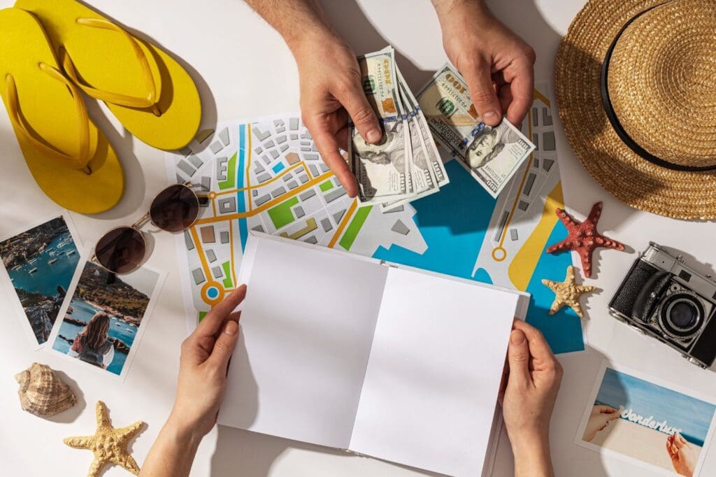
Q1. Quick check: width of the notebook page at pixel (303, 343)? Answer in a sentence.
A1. Measured across, the notebook page at pixel (303, 343) comes to 13.6 cm.

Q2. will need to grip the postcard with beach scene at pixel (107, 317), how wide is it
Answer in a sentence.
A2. To fit around the postcard with beach scene at pixel (107, 317), the fingers should spread 8.8 cm.

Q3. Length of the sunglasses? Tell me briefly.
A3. The longest measurement of the sunglasses is around 13.0 cm.

